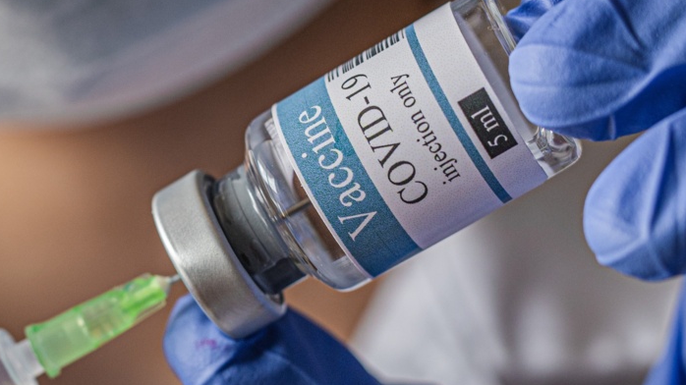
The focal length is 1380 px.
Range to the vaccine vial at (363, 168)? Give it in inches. From the lens, the vaccine vial at (363, 168) is about 6.0 inches away.
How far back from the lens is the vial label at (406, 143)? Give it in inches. The distance from the camera to the vial label at (406, 143) is 5.9 inches.
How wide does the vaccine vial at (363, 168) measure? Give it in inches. The vaccine vial at (363, 168) measures 0.9 inches across.
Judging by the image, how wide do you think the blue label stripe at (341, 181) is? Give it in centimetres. The physical width of the blue label stripe at (341, 181) comes out to 0.7 centimetres.
